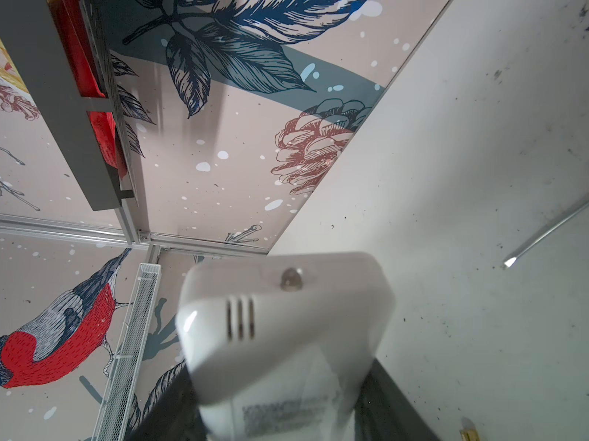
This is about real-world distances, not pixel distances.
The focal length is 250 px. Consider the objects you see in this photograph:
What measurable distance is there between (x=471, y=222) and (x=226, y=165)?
1.493 feet

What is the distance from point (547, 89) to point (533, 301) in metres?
0.141

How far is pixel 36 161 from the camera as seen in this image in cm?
50.0

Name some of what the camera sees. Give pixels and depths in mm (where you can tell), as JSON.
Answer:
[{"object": "screwdriver", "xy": [557, 225], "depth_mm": 170}, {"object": "white remote control", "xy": [286, 316]}]

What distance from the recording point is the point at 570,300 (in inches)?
6.33

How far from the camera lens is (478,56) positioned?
23.7 cm

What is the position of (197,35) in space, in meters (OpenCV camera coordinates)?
(-0.134, -0.238, 0.331)

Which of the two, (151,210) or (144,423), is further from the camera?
(151,210)

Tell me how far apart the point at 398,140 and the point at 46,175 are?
73.0cm

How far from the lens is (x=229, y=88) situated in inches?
15.62

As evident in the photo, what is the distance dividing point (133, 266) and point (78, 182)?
1.695 feet

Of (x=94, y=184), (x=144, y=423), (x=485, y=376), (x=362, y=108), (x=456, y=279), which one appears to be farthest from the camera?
(x=362, y=108)

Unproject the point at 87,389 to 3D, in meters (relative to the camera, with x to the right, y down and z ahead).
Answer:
(-0.506, 0.387, 0.585)

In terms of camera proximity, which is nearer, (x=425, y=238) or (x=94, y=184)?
(x=425, y=238)

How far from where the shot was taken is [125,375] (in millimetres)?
589

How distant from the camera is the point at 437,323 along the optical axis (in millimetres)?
238

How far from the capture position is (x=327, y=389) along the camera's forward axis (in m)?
0.073

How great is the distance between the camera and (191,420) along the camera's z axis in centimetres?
7.1
